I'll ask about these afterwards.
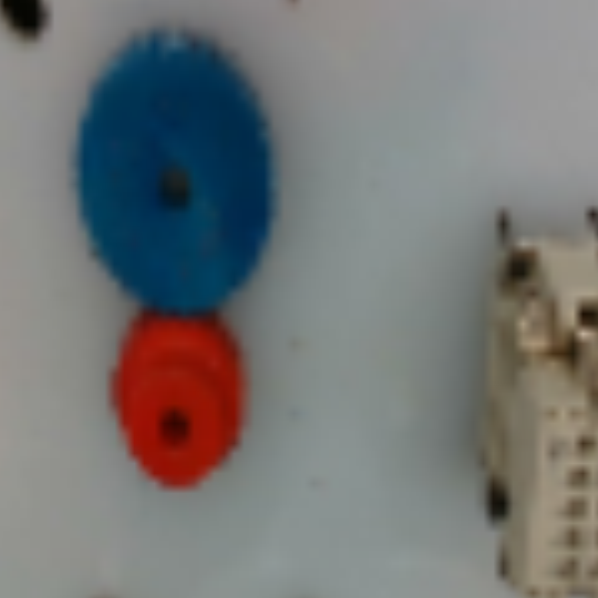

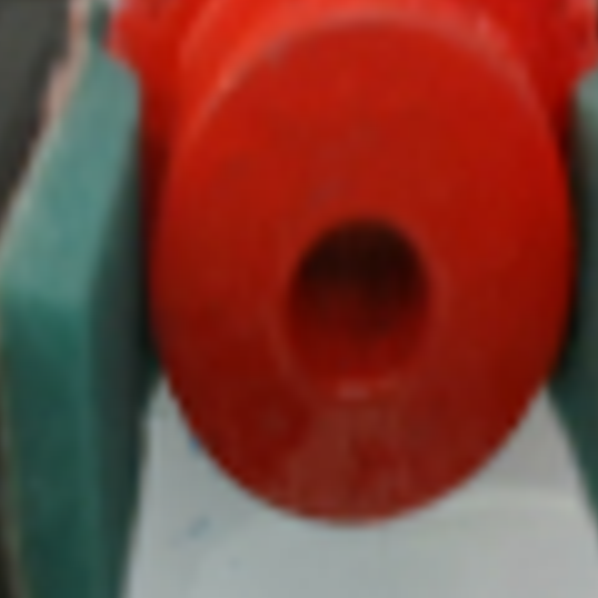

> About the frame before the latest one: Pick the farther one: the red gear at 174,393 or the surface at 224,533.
the surface at 224,533
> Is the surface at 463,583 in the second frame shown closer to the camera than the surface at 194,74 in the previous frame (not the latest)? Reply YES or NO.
NO
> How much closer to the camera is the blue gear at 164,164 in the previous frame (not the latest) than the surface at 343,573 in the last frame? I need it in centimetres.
4.3 cm
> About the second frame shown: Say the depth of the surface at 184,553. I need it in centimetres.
31.5 cm
